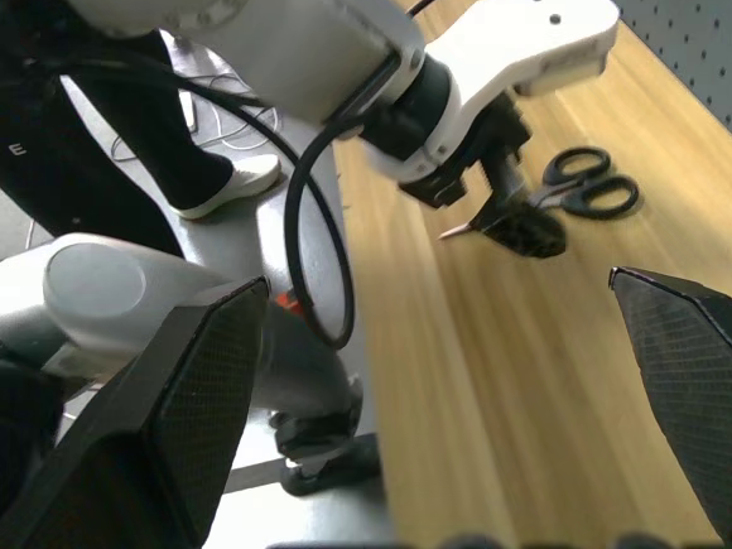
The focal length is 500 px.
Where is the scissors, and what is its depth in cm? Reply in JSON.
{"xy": [571, 192], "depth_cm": 33.3}
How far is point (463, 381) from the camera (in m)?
0.270
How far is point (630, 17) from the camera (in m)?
0.441
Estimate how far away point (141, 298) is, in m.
0.316
